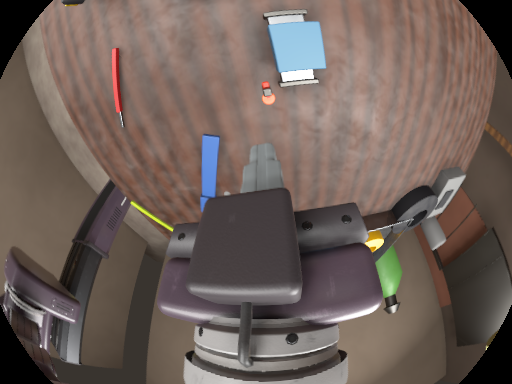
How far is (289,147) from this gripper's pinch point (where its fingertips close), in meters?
0.171

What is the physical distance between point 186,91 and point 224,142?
118mm

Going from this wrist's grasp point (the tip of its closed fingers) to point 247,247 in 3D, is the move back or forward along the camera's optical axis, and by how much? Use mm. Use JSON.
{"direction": "back", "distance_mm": 112}

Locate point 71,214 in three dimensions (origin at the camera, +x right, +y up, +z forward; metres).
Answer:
(-2.106, -0.257, 1.072)

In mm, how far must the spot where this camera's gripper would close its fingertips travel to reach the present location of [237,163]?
189

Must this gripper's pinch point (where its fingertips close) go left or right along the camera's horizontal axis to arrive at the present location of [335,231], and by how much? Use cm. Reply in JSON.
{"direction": "right", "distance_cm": 2.4}

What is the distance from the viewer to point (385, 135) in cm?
26.9

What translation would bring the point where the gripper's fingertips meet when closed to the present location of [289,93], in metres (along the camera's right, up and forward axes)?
(0.045, 0.124, 0.079)

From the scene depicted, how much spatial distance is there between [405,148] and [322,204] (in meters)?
0.270

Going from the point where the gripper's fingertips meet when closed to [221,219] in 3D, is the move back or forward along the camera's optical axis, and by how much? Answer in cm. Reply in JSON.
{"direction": "back", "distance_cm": 10.3}

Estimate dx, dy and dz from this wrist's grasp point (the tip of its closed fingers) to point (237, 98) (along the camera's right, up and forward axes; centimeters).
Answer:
(-3.8, 11.7, 8.7)

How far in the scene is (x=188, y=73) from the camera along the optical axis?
0.205 meters

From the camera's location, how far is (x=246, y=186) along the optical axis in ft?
0.355

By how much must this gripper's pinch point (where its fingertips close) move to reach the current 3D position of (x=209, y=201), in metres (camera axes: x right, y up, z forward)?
(-0.025, -0.037, -0.096)

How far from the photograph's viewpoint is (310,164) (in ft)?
1.098

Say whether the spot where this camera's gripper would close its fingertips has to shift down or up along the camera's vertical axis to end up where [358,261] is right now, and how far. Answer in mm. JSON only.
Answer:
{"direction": "down", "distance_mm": 59}

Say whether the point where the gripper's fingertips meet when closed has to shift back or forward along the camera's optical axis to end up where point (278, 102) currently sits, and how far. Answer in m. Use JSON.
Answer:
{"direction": "forward", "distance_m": 0.091}

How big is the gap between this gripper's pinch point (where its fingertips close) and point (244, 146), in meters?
0.164

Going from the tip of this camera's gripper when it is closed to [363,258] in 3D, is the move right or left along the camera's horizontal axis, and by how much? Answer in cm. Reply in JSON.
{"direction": "right", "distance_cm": 3.2}

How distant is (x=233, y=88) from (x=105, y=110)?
0.923ft
